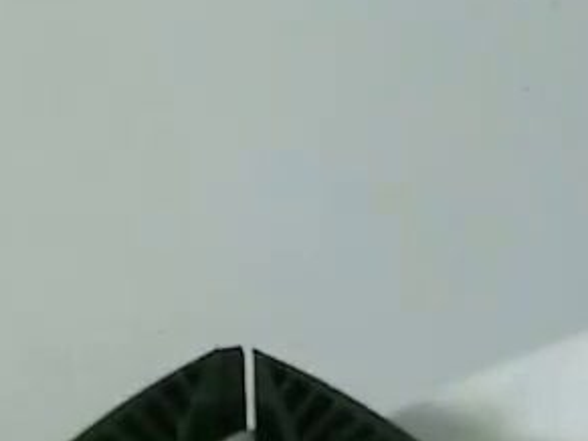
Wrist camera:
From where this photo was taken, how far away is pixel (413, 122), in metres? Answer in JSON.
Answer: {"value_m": 0.396}
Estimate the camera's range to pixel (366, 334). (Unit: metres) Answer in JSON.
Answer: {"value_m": 0.432}
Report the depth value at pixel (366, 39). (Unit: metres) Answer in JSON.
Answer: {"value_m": 0.385}
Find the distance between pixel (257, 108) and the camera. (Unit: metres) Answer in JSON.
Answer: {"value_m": 0.395}
